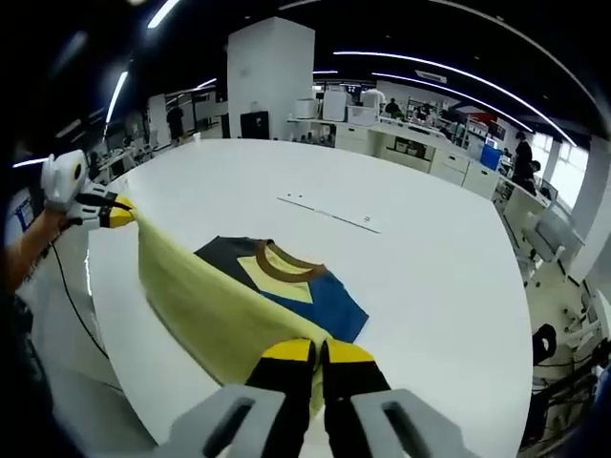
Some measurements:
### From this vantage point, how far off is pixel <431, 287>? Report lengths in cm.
Depth: 31.9cm.

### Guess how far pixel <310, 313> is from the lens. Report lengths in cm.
Roughly 27.5cm from the viewpoint.

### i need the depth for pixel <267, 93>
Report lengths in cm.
I'd say 224.2cm.

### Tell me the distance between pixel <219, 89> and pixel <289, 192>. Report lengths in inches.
136.7in or so.

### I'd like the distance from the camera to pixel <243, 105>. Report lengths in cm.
The camera is 237.8cm from pixel <243, 105>.

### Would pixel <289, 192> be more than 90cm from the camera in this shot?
no

